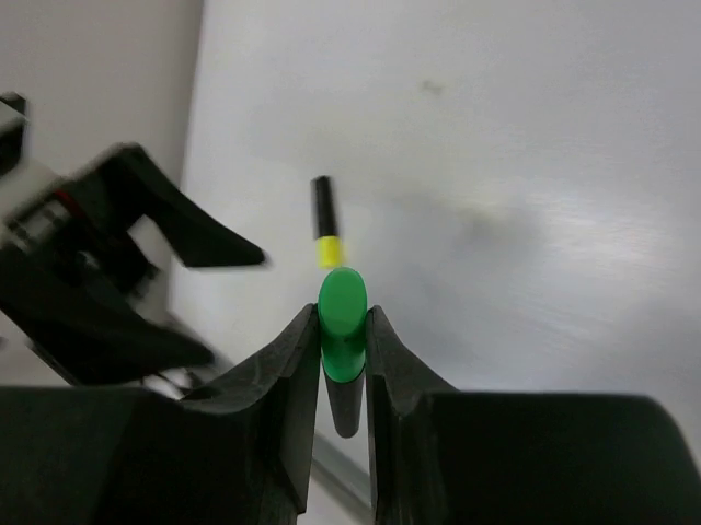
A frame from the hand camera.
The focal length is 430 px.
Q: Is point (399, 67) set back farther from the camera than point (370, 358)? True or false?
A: true
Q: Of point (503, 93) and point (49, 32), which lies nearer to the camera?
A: point (503, 93)
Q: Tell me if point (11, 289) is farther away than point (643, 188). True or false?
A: false
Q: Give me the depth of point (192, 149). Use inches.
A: 30.1
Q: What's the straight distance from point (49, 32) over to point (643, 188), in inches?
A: 32.6
